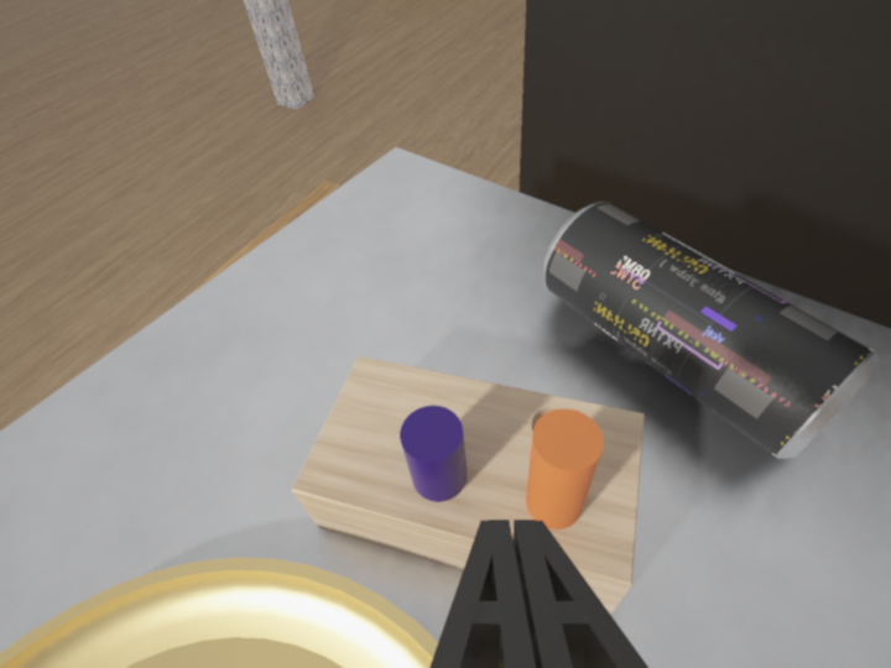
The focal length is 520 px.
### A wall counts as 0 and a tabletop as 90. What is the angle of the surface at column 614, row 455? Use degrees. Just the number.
90

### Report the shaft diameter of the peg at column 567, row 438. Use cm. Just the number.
2

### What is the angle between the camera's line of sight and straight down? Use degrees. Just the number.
40

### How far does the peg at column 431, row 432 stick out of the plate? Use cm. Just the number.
3

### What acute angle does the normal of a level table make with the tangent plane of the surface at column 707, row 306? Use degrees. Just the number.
65

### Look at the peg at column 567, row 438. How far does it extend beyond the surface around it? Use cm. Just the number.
4

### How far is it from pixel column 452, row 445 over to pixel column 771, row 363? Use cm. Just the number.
13

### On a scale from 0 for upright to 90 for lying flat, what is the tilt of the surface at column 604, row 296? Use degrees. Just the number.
21

